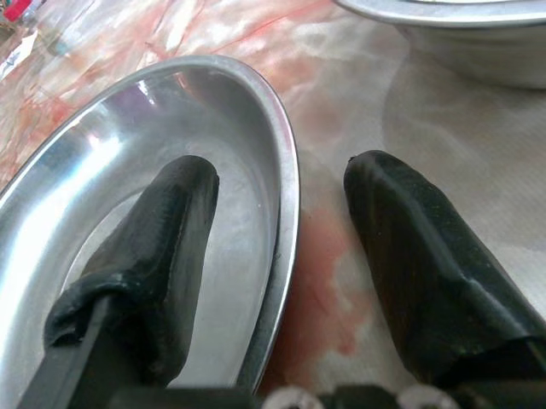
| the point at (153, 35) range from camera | 26.2 centimetres |
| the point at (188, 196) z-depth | 7.7 centimetres |
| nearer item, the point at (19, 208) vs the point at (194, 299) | the point at (194, 299) |
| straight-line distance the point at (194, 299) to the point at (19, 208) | 14.2 centimetres |
